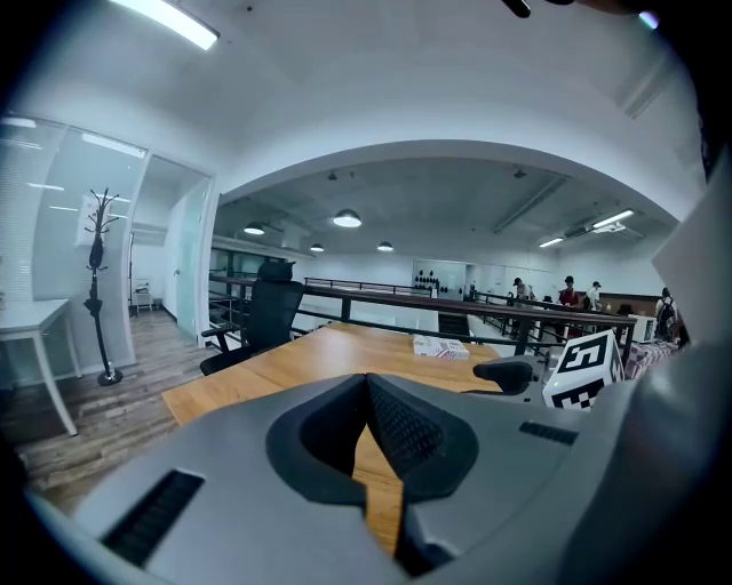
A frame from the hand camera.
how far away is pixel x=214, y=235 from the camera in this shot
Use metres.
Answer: It's 4.311 metres away.
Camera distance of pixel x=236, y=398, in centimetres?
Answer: Estimated at 35.2 centimetres.
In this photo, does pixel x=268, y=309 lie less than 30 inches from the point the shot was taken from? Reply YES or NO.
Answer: NO
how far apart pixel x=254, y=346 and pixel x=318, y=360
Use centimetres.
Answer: That's roughly 102.6 centimetres.
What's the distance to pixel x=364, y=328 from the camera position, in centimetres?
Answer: Approximately 113.8 centimetres.
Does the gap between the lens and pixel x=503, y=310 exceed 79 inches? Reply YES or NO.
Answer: NO
